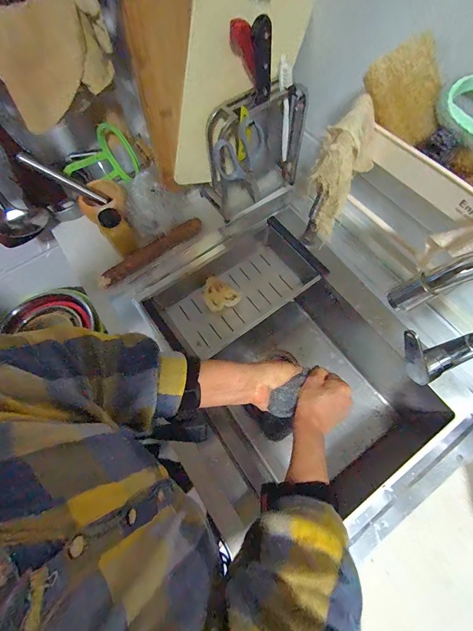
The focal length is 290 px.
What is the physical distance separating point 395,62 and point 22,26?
59.0cm

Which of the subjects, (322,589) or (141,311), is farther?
(141,311)

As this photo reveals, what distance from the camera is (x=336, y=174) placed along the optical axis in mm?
357

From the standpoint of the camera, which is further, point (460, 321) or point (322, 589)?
point (460, 321)

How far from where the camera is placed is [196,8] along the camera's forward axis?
0.419 m

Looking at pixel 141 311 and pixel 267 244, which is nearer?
pixel 141 311

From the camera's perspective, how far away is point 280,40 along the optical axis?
49.3cm

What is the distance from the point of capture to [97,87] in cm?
54.6

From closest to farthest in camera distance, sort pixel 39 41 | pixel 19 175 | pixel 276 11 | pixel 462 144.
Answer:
pixel 462 144
pixel 276 11
pixel 39 41
pixel 19 175

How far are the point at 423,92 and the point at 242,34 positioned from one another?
0.297m

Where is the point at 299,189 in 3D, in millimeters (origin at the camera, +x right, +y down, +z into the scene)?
(159, -319, 729)

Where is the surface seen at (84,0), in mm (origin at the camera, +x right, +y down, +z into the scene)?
(-248, -515, 470)

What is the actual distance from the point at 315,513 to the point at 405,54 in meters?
0.524

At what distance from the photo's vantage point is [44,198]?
65.6 centimetres

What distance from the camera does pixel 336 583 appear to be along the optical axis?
0.250 m

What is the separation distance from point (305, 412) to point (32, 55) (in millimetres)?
788

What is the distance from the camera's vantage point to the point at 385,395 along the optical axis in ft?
2.313

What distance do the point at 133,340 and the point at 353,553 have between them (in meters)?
0.480

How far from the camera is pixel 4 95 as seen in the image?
0.547 metres

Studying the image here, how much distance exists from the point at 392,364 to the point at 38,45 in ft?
3.201

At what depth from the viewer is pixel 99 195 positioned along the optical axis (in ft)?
2.103

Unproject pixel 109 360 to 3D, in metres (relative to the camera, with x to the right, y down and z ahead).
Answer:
(-0.151, 0.054, 0.343)

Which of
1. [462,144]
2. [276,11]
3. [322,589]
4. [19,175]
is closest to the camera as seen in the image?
[322,589]
